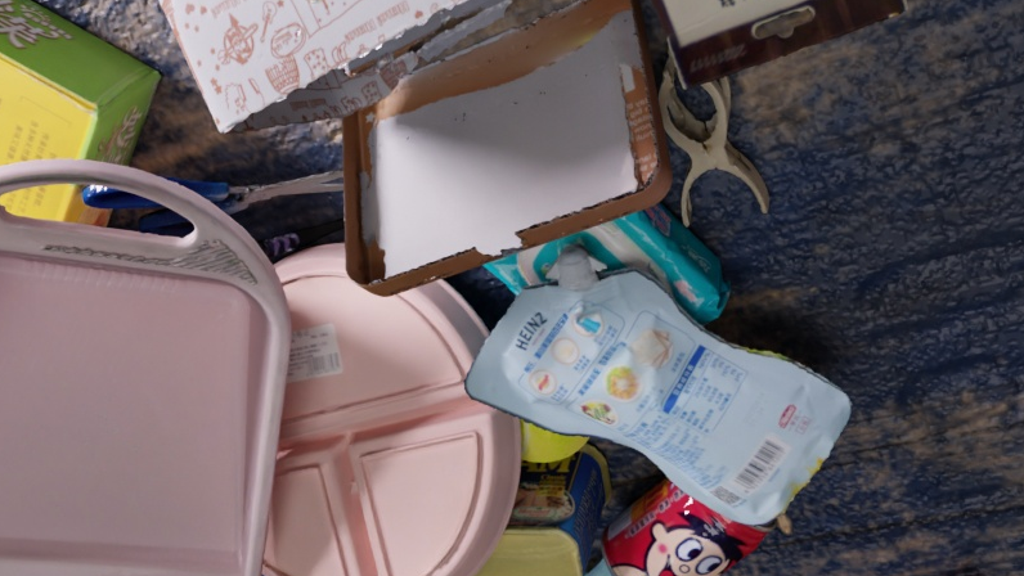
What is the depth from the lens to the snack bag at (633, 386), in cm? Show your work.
Opposite edges: (506, 311), (824, 462)
True size across the line of sight ≈ 19.2 cm
Size in the image = √((824 - 506)² + (462 - 311)²) = 352 px
Focal length ≈ 1180 px
Distance = focal length · true size / size in the image = 1180 · 19.2 / 352 = 64.4 cm
